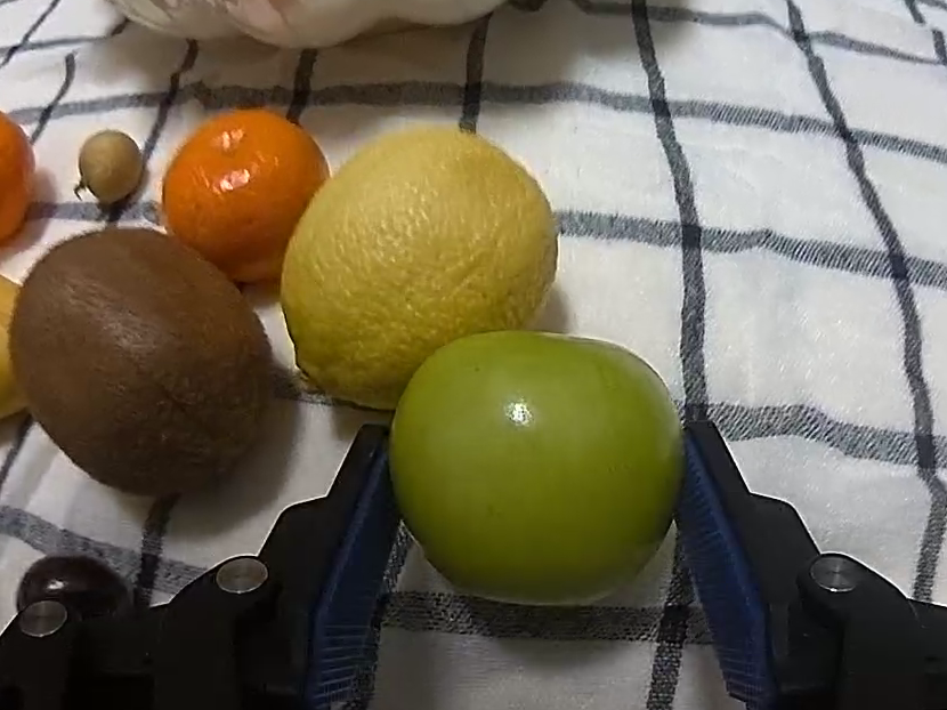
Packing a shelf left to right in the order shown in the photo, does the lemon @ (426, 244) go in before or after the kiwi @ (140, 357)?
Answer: after
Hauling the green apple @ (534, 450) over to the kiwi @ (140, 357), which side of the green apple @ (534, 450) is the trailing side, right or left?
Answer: right
